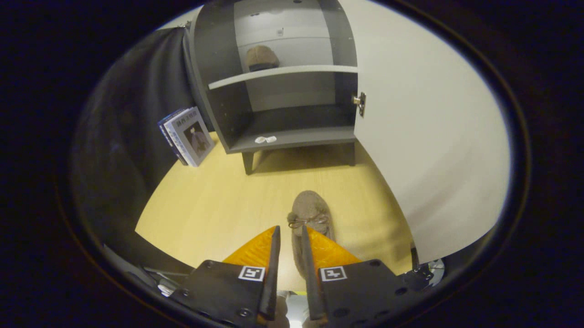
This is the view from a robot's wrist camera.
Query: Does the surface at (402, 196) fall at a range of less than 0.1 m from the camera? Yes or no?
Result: no
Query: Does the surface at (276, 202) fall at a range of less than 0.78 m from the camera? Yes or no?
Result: yes
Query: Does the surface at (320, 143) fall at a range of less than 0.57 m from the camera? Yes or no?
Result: yes
